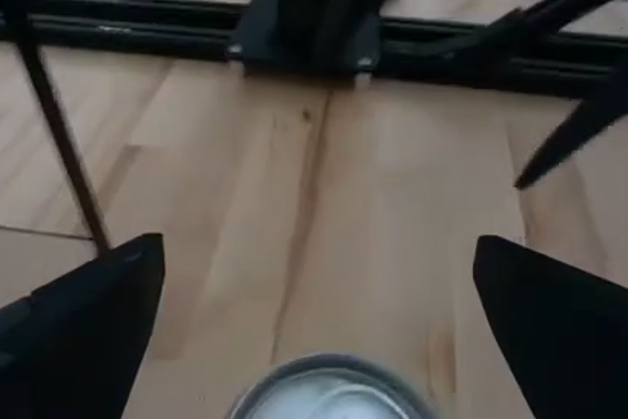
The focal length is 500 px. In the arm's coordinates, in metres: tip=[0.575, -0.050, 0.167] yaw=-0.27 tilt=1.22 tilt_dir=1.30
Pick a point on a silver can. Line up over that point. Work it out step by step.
Silver can: pixel (329, 401)
Spot straight below the gripper: (318, 343)
Gap right in the image ≈ 0.002 m
Gap up in the image ≈ -0.015 m
Image right, in the arm's axes = (cos(yaw), sin(yaw)) = (cos(-0.27), sin(-0.27)) = (0.964, -0.267)
Image up, in the arm's axes = (-sin(yaw), cos(yaw)) = (0.267, 0.964)
Move = gap right × image right + gap up × image up = 0.002 × (0.964, -0.267) + (-0.015) × (0.267, 0.964) = (-0.002, -0.015) m
New position = tip + move = (0.575, -0.050) + (-0.002, -0.015) = (0.573, -0.065) m
Distance to move = √((-0.002)² + (-0.015)²) = 0.015 m
Lined up already (within 0.02 m)? 0.015 < 0.02, so yes
